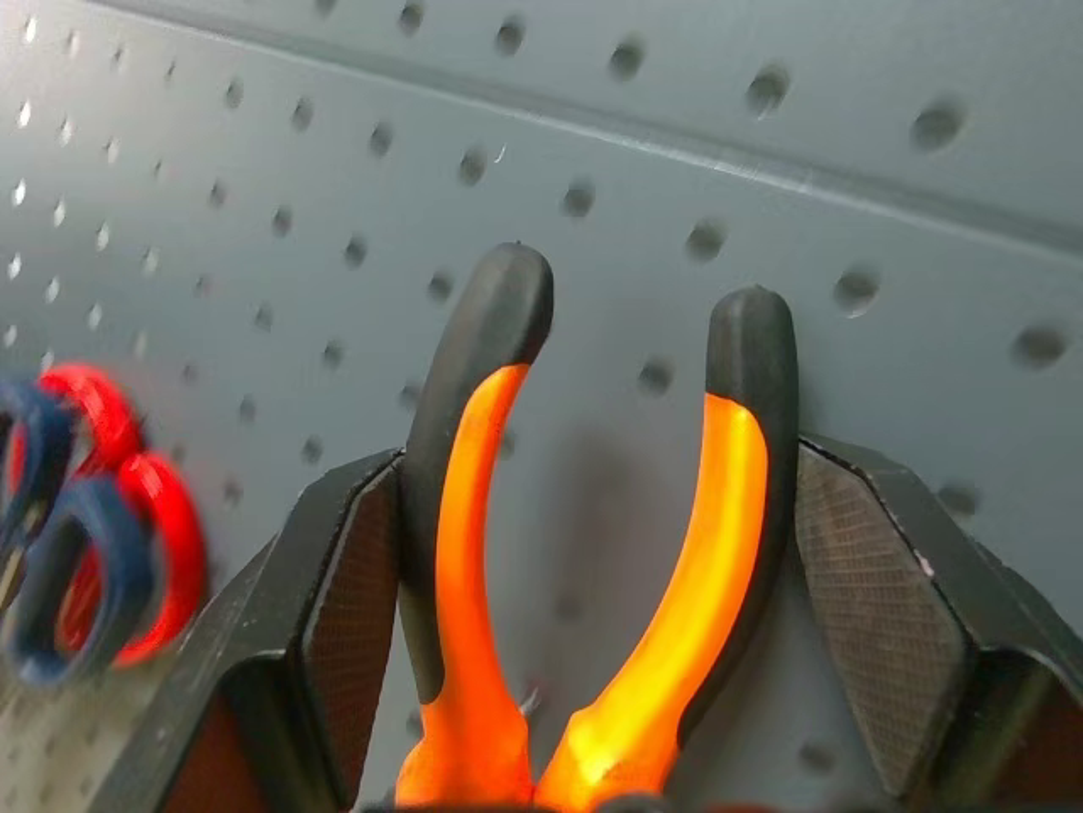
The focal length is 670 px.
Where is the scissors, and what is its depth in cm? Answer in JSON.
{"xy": [76, 534], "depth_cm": 16.6}
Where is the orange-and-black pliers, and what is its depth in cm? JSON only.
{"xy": [618, 749], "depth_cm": 8.2}
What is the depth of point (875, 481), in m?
0.077
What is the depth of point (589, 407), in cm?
11.7
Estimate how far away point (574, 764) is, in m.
0.083
